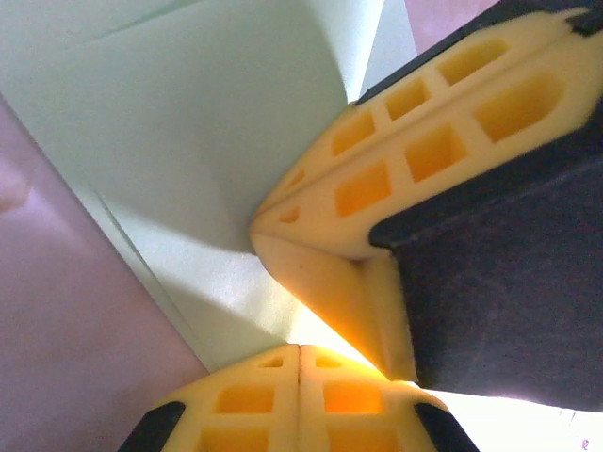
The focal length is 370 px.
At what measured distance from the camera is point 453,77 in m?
0.068

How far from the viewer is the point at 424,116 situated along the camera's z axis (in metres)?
0.061

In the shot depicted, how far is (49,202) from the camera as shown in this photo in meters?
0.058

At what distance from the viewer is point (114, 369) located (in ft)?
0.222

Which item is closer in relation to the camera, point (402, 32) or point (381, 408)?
point (381, 408)

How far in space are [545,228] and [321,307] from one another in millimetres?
40

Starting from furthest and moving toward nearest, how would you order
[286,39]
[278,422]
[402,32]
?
[402,32] → [286,39] → [278,422]

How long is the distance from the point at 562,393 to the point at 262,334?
0.191ft

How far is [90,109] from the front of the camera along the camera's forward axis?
0.060 m

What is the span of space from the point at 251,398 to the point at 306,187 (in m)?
0.043

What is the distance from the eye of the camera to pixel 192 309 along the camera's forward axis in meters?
0.076

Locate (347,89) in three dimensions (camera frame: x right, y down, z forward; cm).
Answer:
(1.3, -3.5, 9.4)

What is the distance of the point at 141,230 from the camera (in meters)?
0.068

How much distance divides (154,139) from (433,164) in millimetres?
48

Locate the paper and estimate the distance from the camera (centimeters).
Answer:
[206,140], 7.3 centimeters

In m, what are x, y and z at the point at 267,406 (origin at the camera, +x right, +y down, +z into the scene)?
(-0.006, 0.035, 0.072)

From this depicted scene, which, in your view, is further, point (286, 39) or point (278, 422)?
point (286, 39)

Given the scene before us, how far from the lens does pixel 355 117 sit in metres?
0.078
